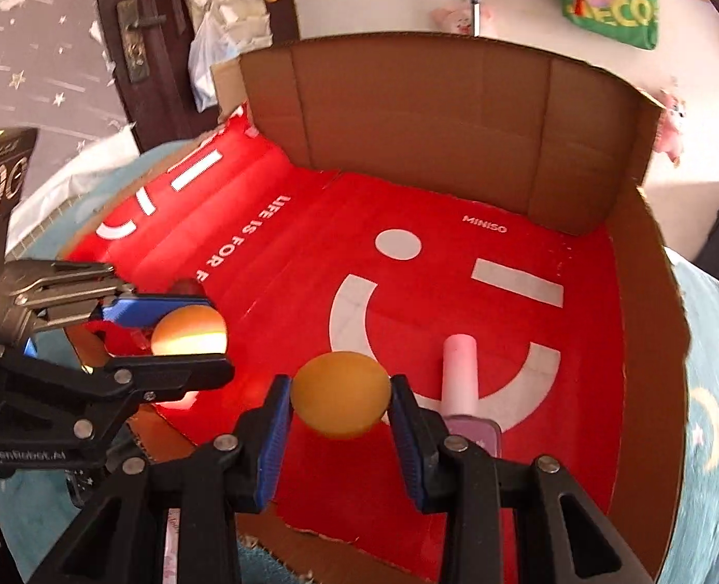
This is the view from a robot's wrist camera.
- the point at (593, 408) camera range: 118 millimeters
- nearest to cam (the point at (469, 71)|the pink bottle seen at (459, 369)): the pink bottle seen at (459, 369)
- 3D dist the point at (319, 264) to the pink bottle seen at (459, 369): 117 millimeters
